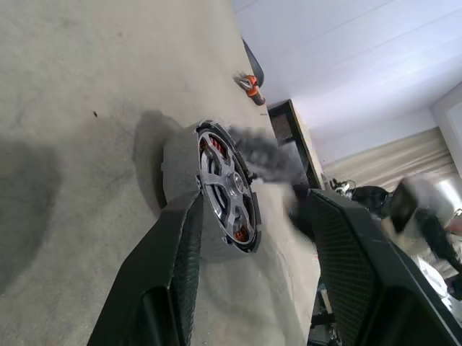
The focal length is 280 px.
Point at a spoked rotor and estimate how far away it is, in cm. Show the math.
Pixel: (229, 189)
Edge pixels: (202, 131), (250, 242)
Apparent span = sqrt((250 - 202)^2 + (242 - 131)^2) = 121 px
True span: about 7.7 cm
Distance from the camera = focal length * true span / apparent span = 280 * 7.7 / 121 = 17.8 cm
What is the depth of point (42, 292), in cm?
8.3
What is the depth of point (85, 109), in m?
0.123
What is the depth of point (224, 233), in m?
0.160
